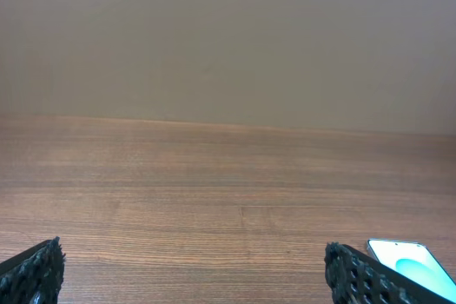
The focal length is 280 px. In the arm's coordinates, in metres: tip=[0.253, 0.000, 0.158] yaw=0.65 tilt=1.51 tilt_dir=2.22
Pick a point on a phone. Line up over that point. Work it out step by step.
Phone: at (405, 256)
Where the gripper would land: below the image
Error right in the image ≈ 0.245 m
Error up in the image ≈ 0.153 m
Image right, in the arm's axes = (cos(yaw), sin(yaw)) = (cos(0.65), sin(0.65)) = (0.796, 0.605)
Image up, in the arm's axes = (-sin(yaw), cos(yaw)) = (-0.605, 0.796)
Move = error right * image right + error up * image up = 0.245 * (0.796, 0.605) + 0.153 * (-0.605, 0.796) = (0.102, 0.270) m
New position = tip + move = (0.253, 0.000) + (0.102, 0.270) = (0.355, 0.270) m
Length of the move = sqrt(0.102^2 + 0.270^2) = 0.289 m
Already lined up (within 0.02 m)? 0.289 >= 0.02, so no
